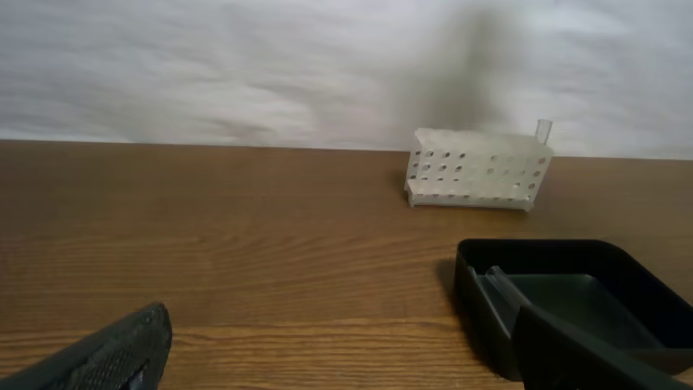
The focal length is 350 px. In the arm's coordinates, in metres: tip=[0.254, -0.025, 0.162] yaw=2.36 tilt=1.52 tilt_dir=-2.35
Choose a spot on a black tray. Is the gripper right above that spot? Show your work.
Black tray: at (578, 276)
Where the gripper would land: below the picture
Error right in the picture ≈ 0.267 m
Error up in the picture ≈ 0.230 m
Picture right, in the arm's axes = (cos(yaw), sin(yaw)) = (cos(2.36), sin(2.36)) = (-0.710, 0.704)
Picture up, in the arm's axes = (-sin(yaw), cos(yaw)) = (-0.704, -0.710)
Move = error right * picture right + error up * picture up = 0.267 * (-0.710, 0.704) + 0.230 * (-0.704, -0.710) = (-0.351, 0.025) m
Goal = tip + move = (0.254, -0.025) + (-0.351, 0.025) = (-0.097, 0.000) m
Length of the move = sqrt((-0.351)^2 + 0.025^2) = 0.352 m
Lined up (within 0.02 m)? 0.352 >= 0.02, so no
